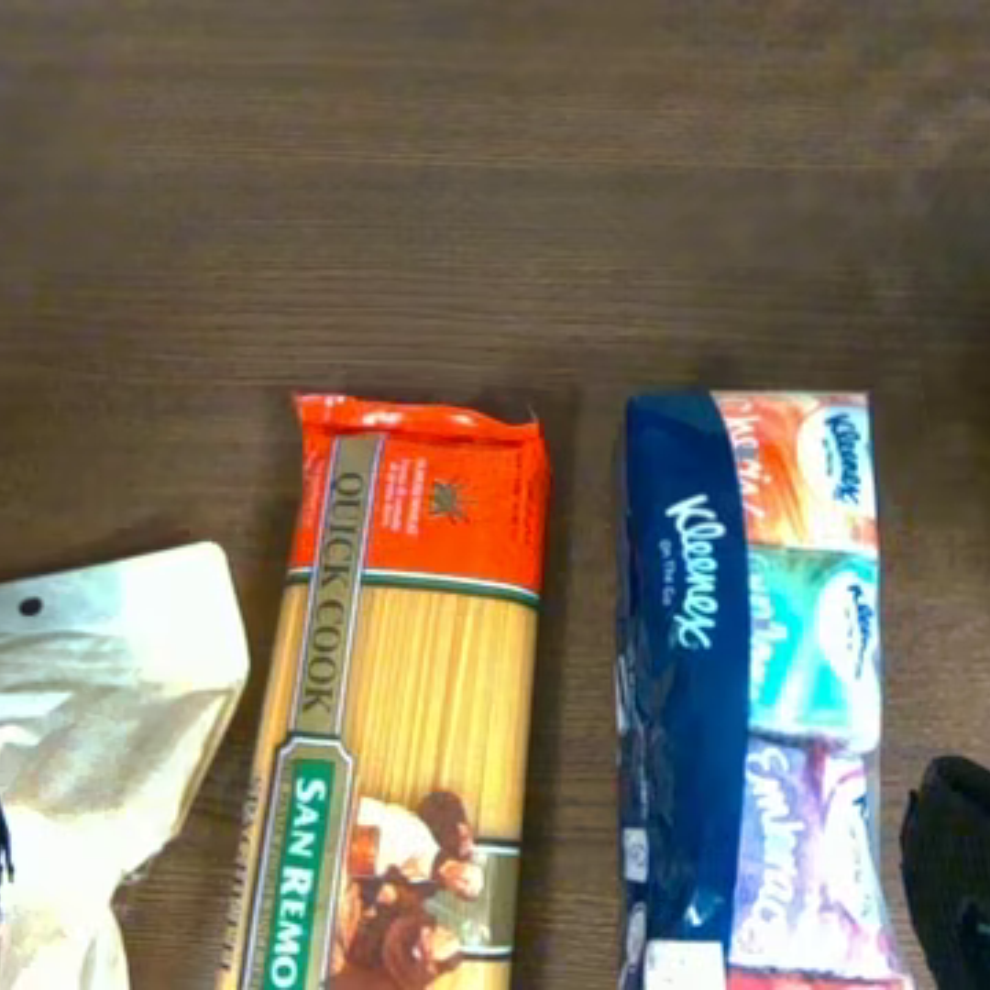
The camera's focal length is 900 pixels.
Hauling the plain white pouch seen at (15,699) over to the Kleenex tissue multipack seen at (754,691), which side of the plain white pouch seen at (15,699) is the trailing side, right or left? left
After a left-right mirror of this image, would the Kleenex tissue multipack seen at (754,691) sit in the left or right half? left
Which way, right or left, would I slide the gripper in a photo edit to move it toward the plain white pouch seen at (15,699)? left
